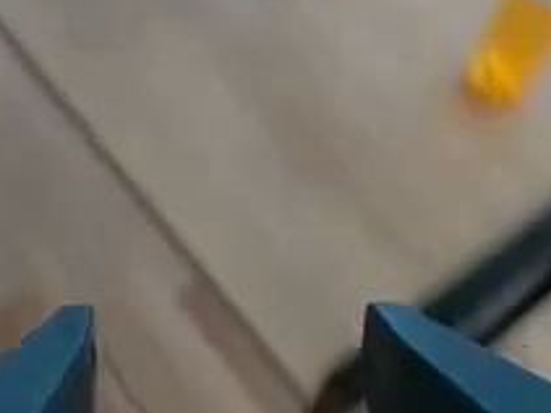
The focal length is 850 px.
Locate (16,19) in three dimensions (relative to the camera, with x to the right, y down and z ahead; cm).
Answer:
(-9.7, -7.0, 30.7)

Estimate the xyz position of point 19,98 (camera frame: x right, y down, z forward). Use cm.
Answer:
(-14.5, -6.1, 46.4)

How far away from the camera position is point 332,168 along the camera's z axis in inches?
11.53

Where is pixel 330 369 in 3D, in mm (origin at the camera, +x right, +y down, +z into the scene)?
(15, 47, 250)

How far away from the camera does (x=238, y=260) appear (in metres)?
0.27

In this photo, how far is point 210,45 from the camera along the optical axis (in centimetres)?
31.3

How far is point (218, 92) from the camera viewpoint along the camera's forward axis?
30.2 cm

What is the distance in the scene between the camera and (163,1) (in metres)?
0.32

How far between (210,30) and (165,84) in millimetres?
31

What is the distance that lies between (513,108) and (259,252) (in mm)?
113

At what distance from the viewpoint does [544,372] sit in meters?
0.43

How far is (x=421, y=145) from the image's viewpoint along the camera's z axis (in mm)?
304

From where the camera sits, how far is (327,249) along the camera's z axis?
277 mm

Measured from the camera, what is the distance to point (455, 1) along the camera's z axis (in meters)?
0.34
